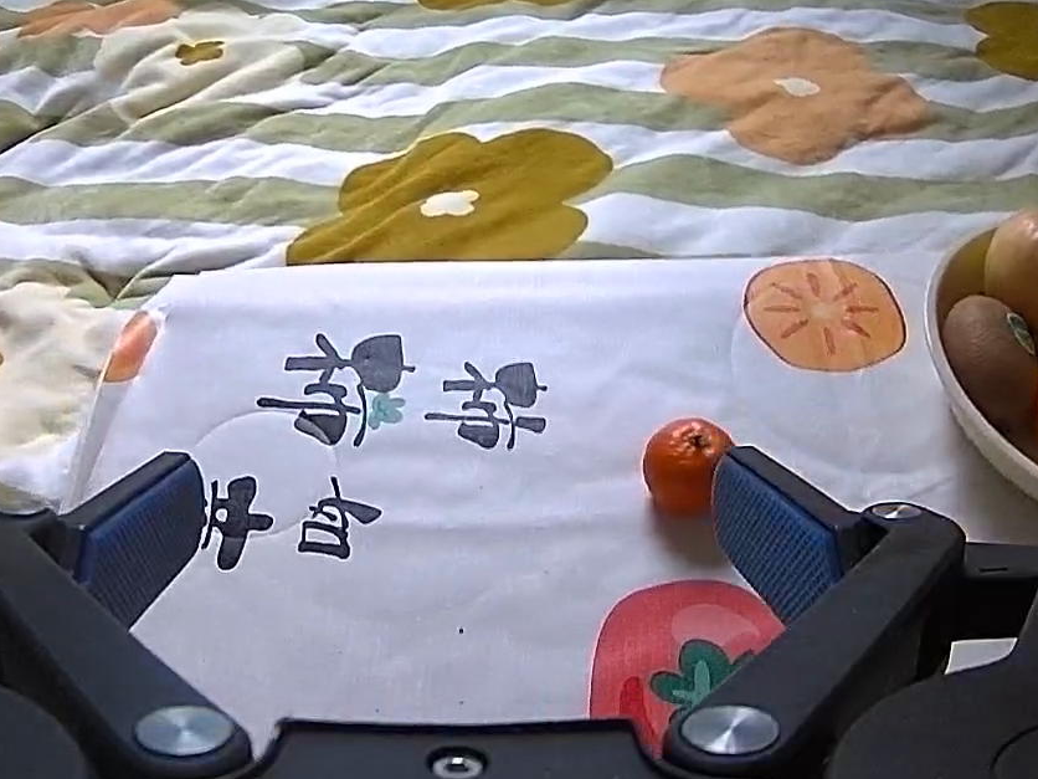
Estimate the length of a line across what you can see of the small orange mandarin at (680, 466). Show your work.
Actual size ≈ 4.0 cm
Edges: (664, 515), (697, 417)
Size in the image = √((697 − 664)² + (515 − 417)²) = 103 px
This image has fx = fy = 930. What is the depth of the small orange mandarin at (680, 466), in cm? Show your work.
Distance = focal length × actual size ÷ size in the image = 930 × 4.0 ÷ 103 = 36.1 cm
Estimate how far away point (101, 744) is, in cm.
6.2
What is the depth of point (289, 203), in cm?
87.7
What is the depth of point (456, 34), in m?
1.113
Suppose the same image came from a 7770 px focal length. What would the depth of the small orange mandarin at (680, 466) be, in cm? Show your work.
Distance = focal length × actual size ÷ size in the image = 7770 × 4.0 ÷ 103 = 301.7 cm
